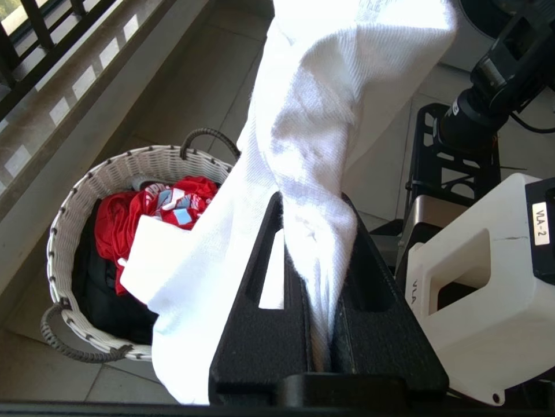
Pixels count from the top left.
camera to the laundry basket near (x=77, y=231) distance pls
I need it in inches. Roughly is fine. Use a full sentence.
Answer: The laundry basket near (x=77, y=231) is at a depth of 27 inches.
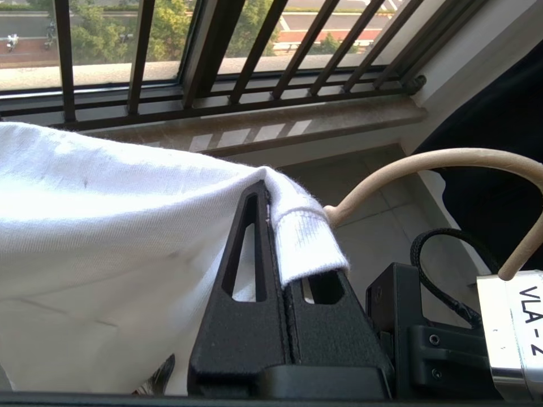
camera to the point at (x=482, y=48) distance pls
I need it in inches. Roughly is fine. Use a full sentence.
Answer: The point at (x=482, y=48) is at a depth of 43 inches.
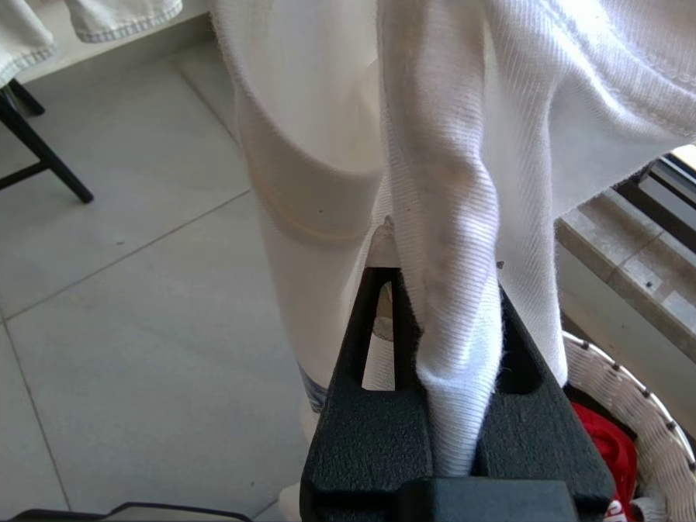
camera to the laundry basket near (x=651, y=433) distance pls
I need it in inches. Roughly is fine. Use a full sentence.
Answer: The laundry basket near (x=651, y=433) is at a depth of 20 inches.
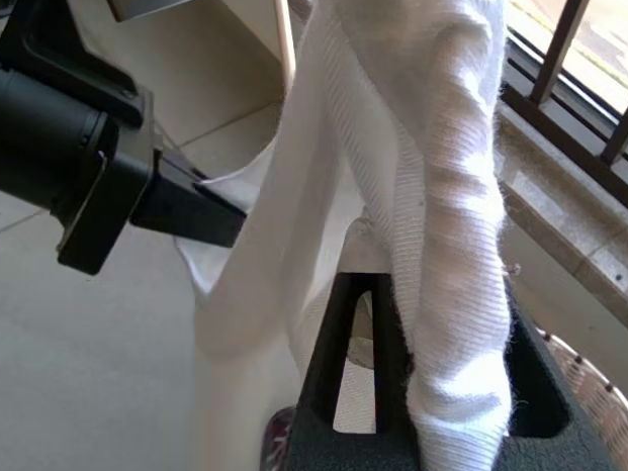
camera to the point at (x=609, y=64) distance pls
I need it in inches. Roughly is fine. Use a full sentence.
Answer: The point at (x=609, y=64) is at a depth of 32 inches.
